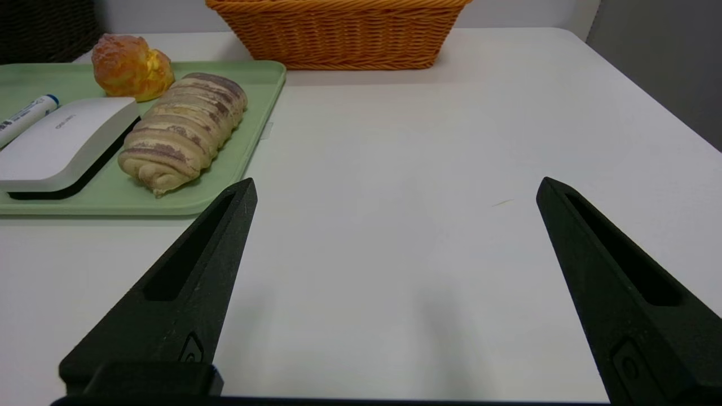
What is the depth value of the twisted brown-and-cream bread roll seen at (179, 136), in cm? Roughly 26.5 cm from the viewpoint.
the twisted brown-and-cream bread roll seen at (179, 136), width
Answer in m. I'd estimate 0.062 m.
